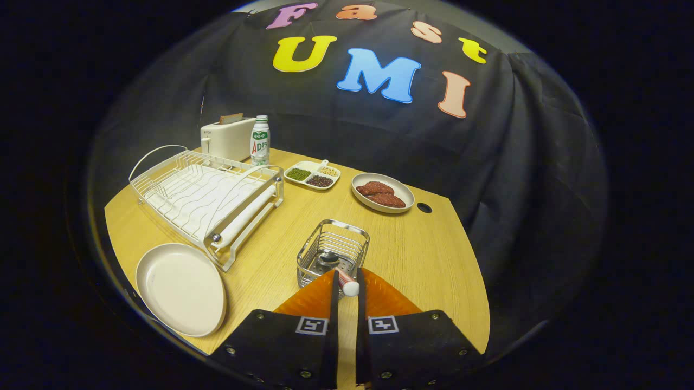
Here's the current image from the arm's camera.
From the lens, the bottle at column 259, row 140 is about 0.439 m away.
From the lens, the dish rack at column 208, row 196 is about 0.325 m away.
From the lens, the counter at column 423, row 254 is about 0.353 m away.
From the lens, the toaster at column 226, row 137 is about 0.397 m away.
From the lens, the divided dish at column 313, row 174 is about 0.530 m away.
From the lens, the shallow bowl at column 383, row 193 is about 0.513 m away.
